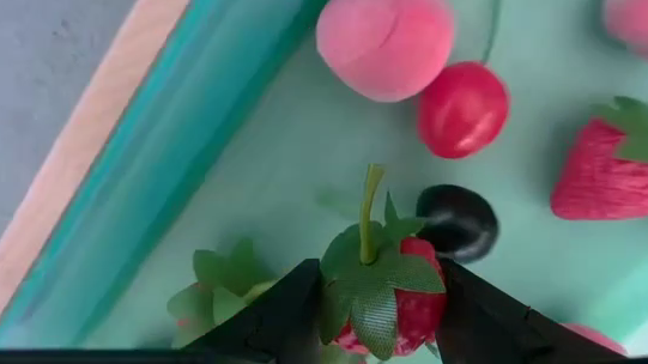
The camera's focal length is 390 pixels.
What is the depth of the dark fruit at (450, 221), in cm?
11.9
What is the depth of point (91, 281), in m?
0.141
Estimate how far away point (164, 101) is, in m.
0.119
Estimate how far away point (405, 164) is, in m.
0.130
